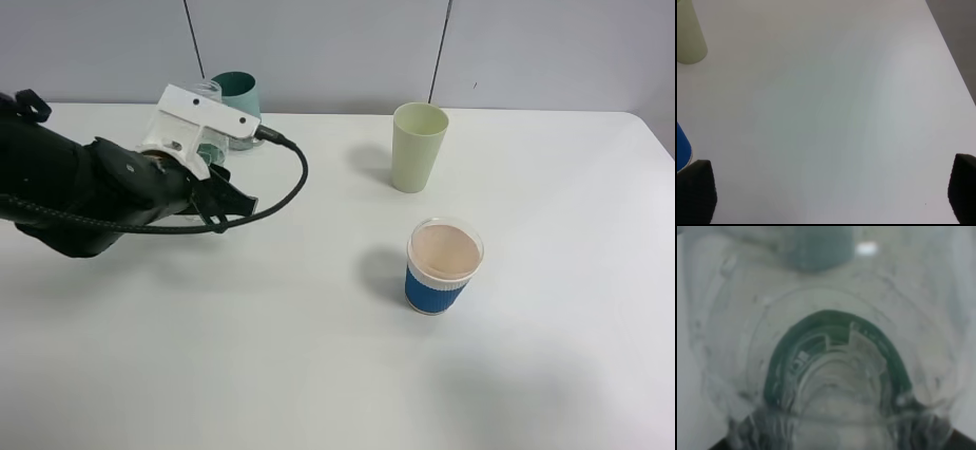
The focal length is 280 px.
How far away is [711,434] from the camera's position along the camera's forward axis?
0.196m

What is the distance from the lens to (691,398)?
216 millimetres

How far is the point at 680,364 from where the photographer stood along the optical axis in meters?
0.235

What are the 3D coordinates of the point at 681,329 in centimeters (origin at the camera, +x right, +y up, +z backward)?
(-13.1, 0.9, -25.4)

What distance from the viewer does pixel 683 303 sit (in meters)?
0.269

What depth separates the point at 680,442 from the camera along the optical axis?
0.201 metres

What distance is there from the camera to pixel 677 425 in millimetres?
209

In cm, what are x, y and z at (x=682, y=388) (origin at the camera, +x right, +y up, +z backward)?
(-11.4, -3.8, -22.3)

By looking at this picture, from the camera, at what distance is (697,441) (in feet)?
0.644

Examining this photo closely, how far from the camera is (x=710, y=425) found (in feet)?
0.654

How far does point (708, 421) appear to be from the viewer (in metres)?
0.201
